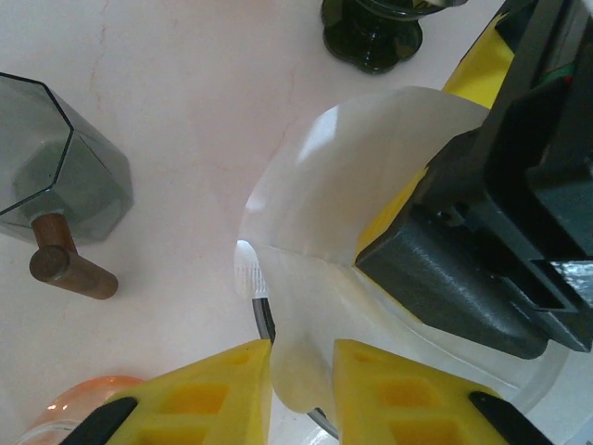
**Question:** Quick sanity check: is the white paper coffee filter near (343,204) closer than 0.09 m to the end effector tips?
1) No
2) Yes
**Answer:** 2

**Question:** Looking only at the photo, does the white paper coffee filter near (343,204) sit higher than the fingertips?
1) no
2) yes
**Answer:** 2

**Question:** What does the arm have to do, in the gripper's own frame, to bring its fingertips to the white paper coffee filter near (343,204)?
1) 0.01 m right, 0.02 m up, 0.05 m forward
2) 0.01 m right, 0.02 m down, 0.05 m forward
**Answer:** 1

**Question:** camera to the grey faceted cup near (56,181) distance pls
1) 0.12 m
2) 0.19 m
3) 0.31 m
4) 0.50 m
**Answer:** 2

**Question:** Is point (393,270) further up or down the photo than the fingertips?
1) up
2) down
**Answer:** 1

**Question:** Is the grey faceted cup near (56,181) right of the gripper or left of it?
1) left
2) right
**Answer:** 1

